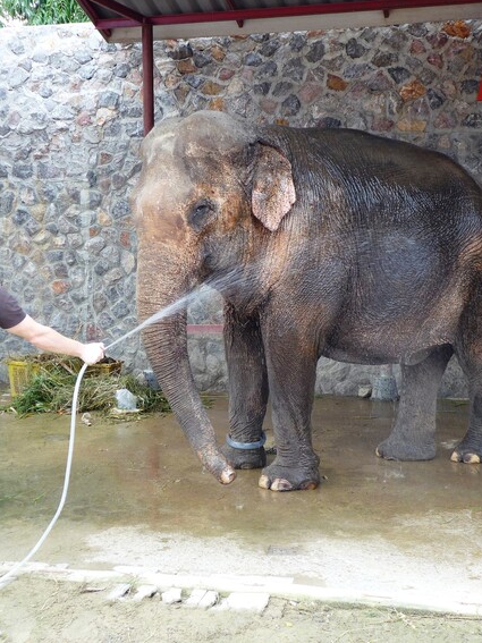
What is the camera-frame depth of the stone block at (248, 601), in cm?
371.7
